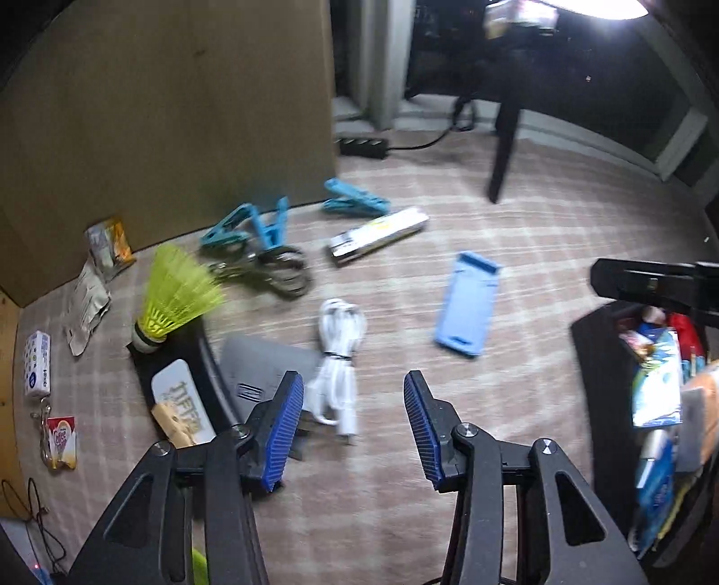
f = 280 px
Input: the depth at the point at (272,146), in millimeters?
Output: approximately 162 mm
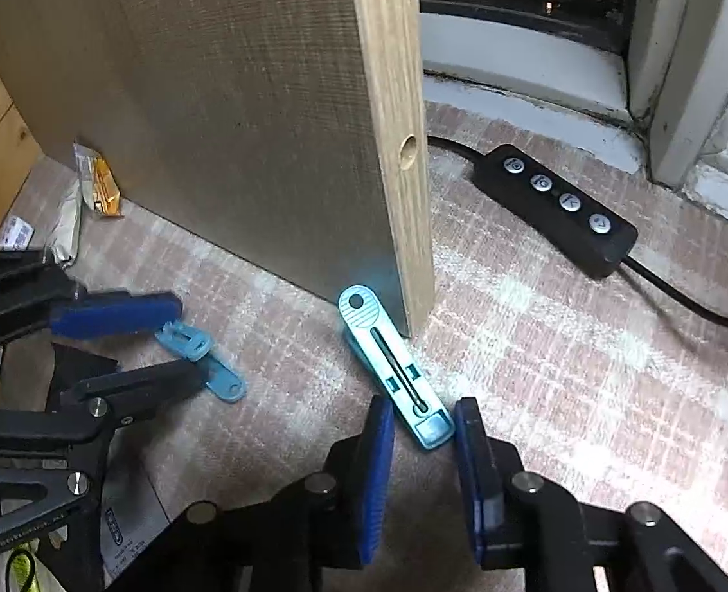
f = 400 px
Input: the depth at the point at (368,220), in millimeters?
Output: approximately 90 mm
